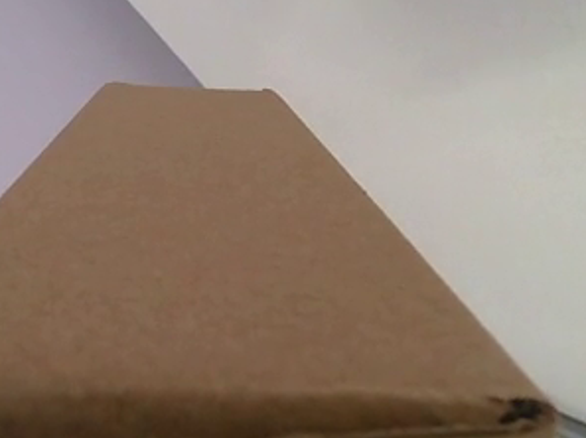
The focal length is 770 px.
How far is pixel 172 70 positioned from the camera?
71.8 cm

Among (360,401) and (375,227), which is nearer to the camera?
(360,401)

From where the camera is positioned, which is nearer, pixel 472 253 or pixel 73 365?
pixel 73 365

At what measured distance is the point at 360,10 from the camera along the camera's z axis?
364 mm

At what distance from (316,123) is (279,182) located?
0.44m

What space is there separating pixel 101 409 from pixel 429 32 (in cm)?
31.0

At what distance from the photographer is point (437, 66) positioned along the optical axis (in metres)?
0.35

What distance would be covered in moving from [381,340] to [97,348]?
19 millimetres

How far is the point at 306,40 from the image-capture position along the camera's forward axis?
0.43m

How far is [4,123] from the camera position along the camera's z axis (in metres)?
0.66

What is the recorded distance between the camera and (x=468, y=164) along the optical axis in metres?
0.40

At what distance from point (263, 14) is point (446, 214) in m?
0.15

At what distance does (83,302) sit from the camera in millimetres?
53

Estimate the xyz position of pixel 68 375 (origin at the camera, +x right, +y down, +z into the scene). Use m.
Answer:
(-0.013, 0.009, 0.043)

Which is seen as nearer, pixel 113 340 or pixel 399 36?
pixel 113 340

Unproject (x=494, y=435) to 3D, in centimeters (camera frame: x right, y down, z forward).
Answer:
(1.2, 1.3, 4.5)

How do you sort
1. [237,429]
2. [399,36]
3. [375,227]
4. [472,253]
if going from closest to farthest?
[237,429]
[375,227]
[399,36]
[472,253]

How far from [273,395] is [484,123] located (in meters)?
0.33

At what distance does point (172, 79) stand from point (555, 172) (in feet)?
1.48

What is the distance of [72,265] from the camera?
2.34 inches

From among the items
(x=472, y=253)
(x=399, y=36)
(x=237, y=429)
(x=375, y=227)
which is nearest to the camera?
(x=237, y=429)

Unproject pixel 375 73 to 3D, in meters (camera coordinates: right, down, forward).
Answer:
(0.040, -0.071, 0.399)

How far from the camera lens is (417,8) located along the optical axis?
0.33 m
